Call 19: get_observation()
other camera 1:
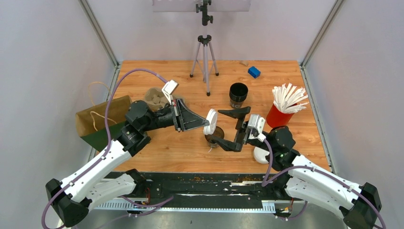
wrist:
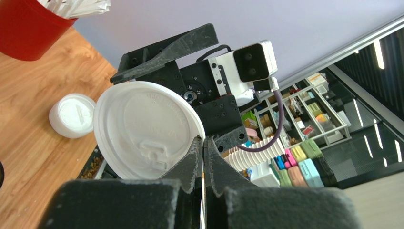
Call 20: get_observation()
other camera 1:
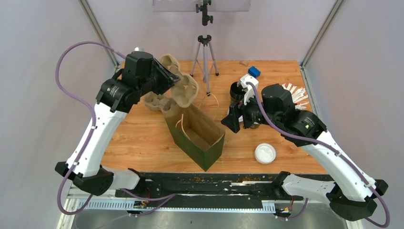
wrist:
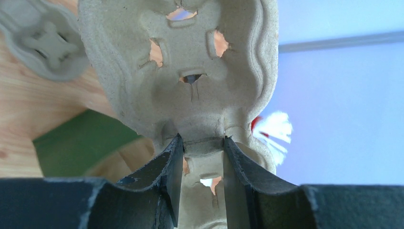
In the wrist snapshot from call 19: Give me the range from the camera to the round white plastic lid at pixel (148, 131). 6.4 inches
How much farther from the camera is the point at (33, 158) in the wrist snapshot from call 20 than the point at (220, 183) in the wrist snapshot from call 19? 11.9 inches
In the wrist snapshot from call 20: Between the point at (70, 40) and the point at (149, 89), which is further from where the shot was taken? The point at (70, 40)
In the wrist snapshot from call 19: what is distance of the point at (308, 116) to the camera 155.6 inches
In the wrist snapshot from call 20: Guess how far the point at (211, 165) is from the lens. 6.4 inches
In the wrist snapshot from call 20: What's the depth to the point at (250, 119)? 5.5 inches
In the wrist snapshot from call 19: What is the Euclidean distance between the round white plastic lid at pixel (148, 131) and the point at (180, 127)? 1.1 inches
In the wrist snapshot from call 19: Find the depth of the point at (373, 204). 111.2 inches
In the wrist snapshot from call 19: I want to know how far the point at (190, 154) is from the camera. 4.1 inches
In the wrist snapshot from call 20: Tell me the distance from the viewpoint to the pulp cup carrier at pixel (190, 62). 5.6 inches
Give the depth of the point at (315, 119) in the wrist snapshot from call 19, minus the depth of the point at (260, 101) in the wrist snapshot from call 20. 146.5 inches
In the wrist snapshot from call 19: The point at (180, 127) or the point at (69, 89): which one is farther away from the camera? The point at (69, 89)
